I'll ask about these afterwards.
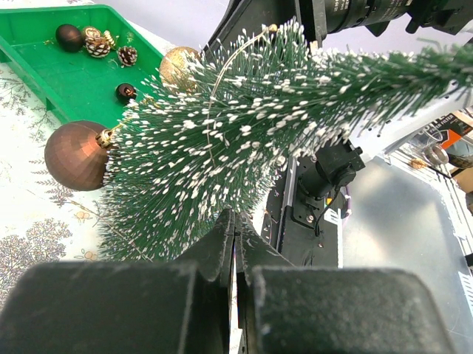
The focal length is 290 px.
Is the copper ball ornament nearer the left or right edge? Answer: left
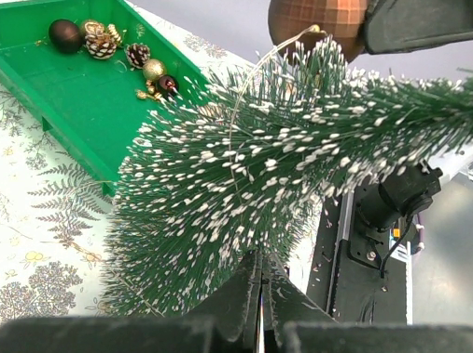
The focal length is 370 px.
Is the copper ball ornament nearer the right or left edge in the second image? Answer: left
